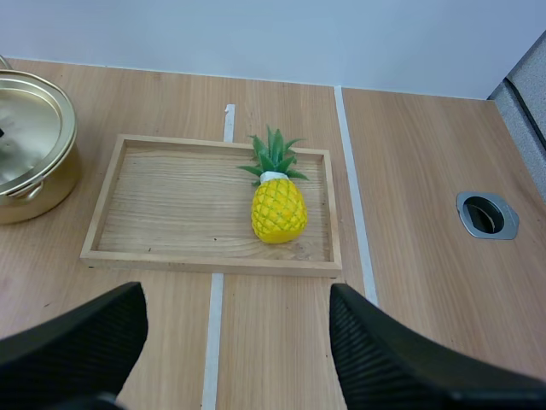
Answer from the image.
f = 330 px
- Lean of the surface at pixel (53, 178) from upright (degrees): 19
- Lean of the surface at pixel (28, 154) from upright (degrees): 80
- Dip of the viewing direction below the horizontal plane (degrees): 59
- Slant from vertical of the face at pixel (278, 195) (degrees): 79
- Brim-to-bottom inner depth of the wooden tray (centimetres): 1.5
